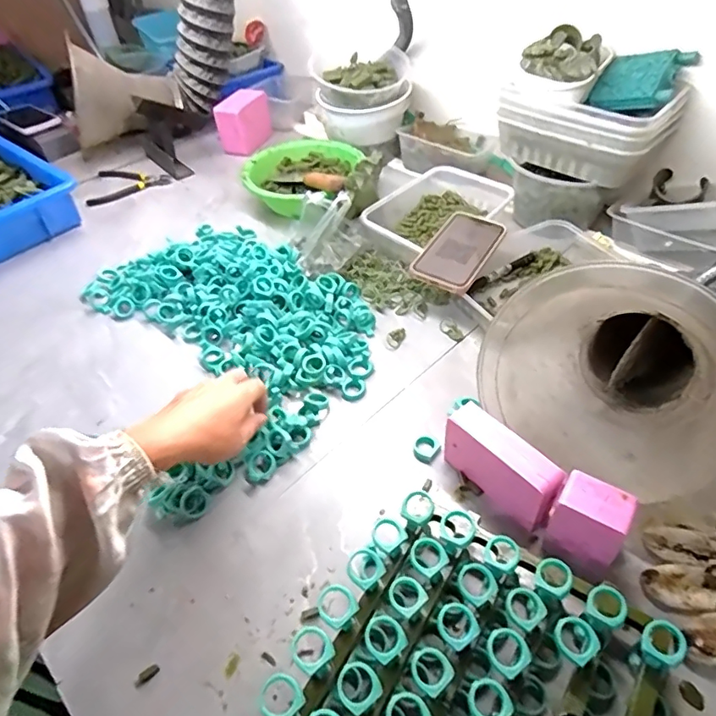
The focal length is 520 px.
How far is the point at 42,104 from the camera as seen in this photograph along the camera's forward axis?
120.9 cm

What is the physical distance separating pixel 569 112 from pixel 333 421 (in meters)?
0.505

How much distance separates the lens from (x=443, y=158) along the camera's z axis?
910mm

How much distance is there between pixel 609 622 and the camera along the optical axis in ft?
1.205

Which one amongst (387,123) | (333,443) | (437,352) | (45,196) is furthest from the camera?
(387,123)

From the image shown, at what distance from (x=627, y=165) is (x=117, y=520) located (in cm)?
70.3

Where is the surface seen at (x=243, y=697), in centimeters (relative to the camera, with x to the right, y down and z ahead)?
(-8.6, 25.4, 39.2)

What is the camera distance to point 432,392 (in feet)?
1.950

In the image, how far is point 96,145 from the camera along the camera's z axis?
1080 millimetres

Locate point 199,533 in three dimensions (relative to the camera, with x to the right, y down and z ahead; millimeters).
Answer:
(-149, 165, 490)

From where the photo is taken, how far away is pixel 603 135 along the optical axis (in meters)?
0.661

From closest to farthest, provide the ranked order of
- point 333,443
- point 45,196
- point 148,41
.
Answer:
point 333,443, point 45,196, point 148,41

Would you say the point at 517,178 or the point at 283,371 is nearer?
the point at 283,371

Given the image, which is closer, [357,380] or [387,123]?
[357,380]

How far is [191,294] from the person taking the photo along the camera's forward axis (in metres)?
0.715

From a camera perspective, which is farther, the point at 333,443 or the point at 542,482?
the point at 333,443

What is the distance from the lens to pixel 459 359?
627 mm

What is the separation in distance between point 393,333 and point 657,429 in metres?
0.302

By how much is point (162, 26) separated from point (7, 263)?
806 millimetres

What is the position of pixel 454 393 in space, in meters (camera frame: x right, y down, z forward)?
(0.108, 0.041, 0.590)

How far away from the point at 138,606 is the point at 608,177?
729 millimetres

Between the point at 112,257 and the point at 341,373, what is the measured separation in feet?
1.550

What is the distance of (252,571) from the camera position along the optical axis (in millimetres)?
460
